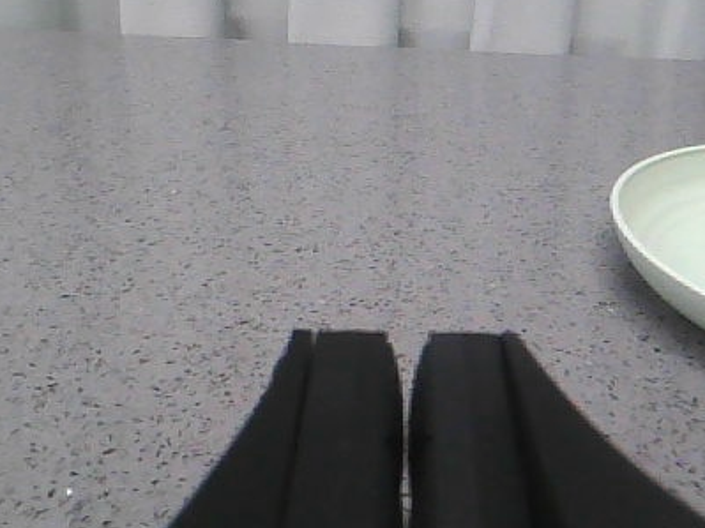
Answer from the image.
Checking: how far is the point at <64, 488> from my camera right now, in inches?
9.3 in.

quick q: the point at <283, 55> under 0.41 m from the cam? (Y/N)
N

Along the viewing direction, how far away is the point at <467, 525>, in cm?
The depth is 8.3 cm.

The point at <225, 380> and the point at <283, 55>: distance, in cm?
About 44.4 cm.

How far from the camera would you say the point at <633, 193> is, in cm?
Estimated at 36.0 cm.

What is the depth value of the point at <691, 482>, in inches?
The depth is 9.2 in.

